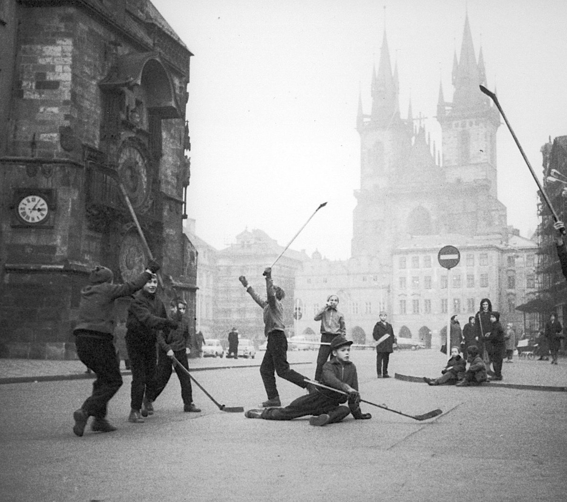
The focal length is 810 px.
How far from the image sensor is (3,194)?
2162cm

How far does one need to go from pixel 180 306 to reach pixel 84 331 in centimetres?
280

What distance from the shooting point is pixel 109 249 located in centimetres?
2312

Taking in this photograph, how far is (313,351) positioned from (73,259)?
44.3m

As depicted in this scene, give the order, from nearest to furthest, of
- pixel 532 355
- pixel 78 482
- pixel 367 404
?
1. pixel 78 482
2. pixel 367 404
3. pixel 532 355

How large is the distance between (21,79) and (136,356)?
48.6 feet

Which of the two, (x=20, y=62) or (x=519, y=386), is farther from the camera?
(x=20, y=62)

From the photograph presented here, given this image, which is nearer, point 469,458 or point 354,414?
point 469,458

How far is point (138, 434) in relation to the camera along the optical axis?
845 cm

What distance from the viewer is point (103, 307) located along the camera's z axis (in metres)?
8.66

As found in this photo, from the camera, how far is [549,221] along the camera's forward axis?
49656mm

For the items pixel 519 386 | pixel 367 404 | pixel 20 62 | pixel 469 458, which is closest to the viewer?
pixel 469 458

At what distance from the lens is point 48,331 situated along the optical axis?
68.9ft

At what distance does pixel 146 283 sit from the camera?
9344 millimetres

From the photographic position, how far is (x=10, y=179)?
2161 centimetres

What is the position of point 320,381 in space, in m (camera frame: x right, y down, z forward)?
(0.45, 1.58, 9.83)

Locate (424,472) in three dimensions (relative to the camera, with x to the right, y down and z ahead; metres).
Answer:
(1.07, 1.68, 6.20)

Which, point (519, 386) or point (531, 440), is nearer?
point (531, 440)

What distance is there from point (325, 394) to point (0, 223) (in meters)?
14.5

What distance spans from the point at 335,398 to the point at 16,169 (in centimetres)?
1484

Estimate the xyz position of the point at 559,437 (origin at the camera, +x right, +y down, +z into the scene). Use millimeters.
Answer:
(2816, 1898, 8305)

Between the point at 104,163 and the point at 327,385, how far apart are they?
15.2 meters

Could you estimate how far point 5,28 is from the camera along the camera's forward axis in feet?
72.2
